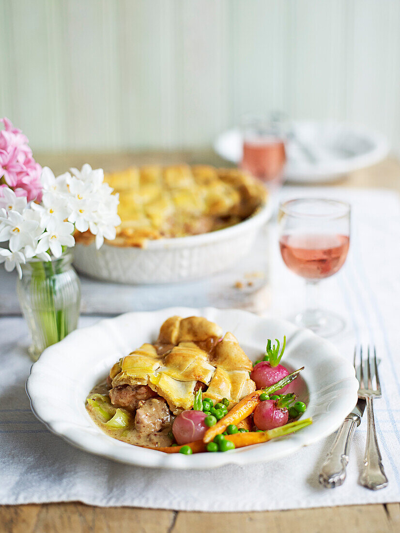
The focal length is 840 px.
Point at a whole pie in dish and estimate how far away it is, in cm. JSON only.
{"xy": [179, 201], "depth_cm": 98.5}
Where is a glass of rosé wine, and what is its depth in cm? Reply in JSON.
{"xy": [315, 252], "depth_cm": 78.5}
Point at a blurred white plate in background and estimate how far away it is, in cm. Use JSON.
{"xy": [317, 149], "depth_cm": 137.8}
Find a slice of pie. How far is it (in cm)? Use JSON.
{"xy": [186, 364], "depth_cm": 65.0}
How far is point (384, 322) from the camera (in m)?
0.83
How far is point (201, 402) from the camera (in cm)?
62.7
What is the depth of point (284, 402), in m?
0.63
